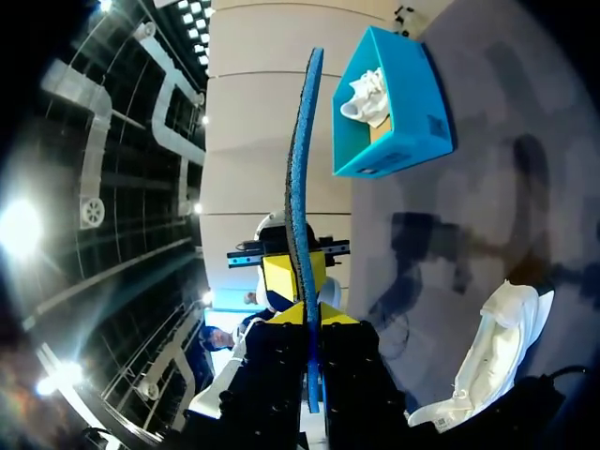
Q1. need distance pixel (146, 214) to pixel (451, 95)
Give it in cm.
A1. approximately 539.6 centimeters

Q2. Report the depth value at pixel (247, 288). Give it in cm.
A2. approximately 192.3 centimeters

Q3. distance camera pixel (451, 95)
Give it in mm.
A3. approximately 240 millimeters

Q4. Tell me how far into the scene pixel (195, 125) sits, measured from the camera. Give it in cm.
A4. approximately 454.8 centimeters

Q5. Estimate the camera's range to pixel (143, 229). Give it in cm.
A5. approximately 343.1 centimeters

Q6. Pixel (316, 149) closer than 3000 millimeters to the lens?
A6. yes

